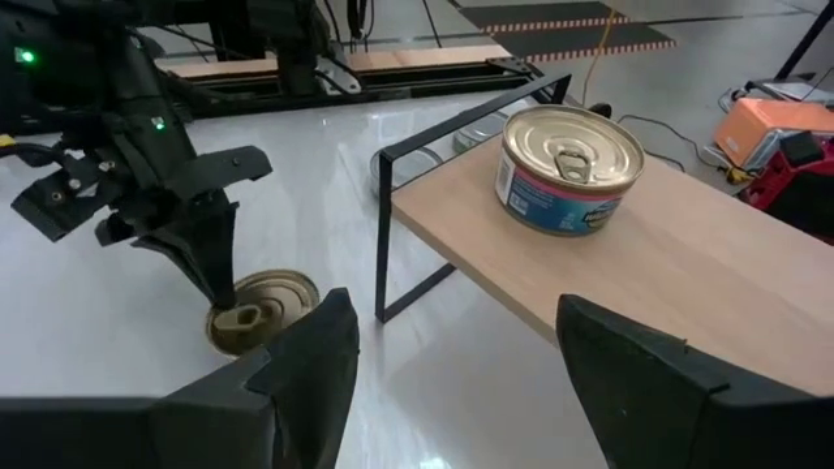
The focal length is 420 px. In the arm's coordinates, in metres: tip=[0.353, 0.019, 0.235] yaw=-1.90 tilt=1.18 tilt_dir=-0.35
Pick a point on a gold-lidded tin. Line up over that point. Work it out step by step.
Gold-lidded tin: pixel (571, 155)
Where the gripper would land: below the image
Gap right in the image ≈ 0.083 m
Gap up in the image ≈ 0.154 m
Image right, in the arm's axes = (cos(yaw), sin(yaw)) = (cos(-1.90), sin(-1.90)) = (-0.323, -0.946)
Image up, in the arm's axes = (-sin(yaw), cos(yaw)) = (0.946, -0.323)
Move = gap right * image right + gap up * image up = 0.083 * (-0.323, -0.946) + 0.154 * (0.946, -0.323) = (0.119, -0.128) m
Target = tip + move = (0.353, 0.019) + (0.119, -0.128) = (0.472, -0.109) m
Length of the move = sqrt(0.119^2 + (-0.128)^2) = 0.175 m
Already lined up (within 0.02 m)? 0.175 >= 0.02, so no
